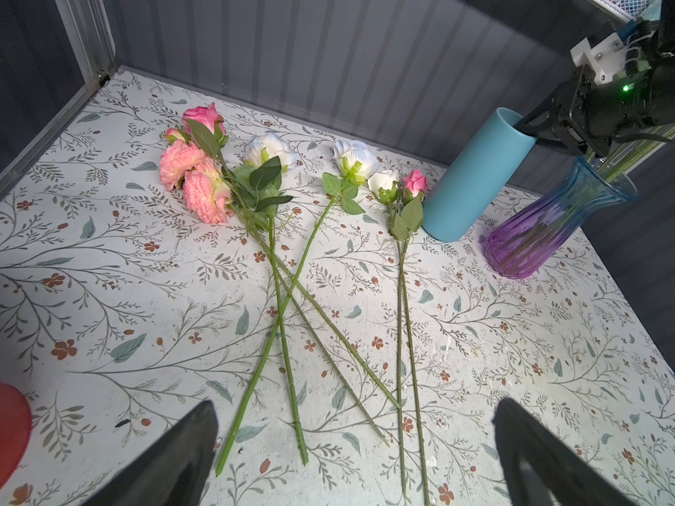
Estimate, in the real 3D scene, the distance from pixel 595,27 to pixel 607,74. A rough figure will do.
Around 32 cm
Looking at this photo, what's the depth of pixel 421,274? A rough figure will do.
Around 48 cm
What depth would a depth sensor at the camera report for pixel 595,27? A rough figure will do.
Around 50 cm
what depth is pixel 181,84 at
A rough figure will do.
Around 58 cm
distance camera pixel 673,458
A rough figure will do.
Around 42 cm
